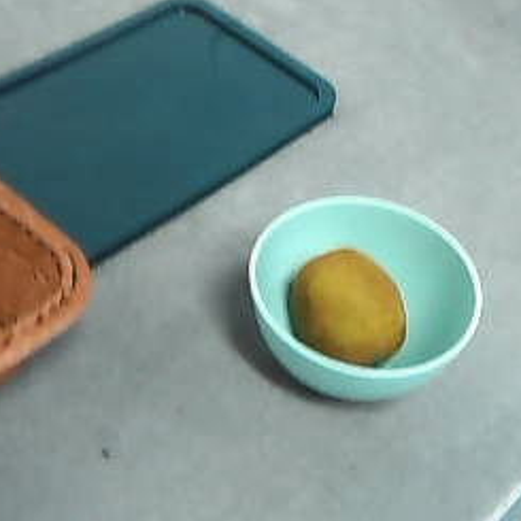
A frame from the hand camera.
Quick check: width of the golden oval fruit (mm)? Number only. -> 66
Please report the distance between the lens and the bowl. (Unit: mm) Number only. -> 545
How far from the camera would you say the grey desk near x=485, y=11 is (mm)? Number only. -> 778
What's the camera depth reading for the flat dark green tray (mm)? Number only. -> 633
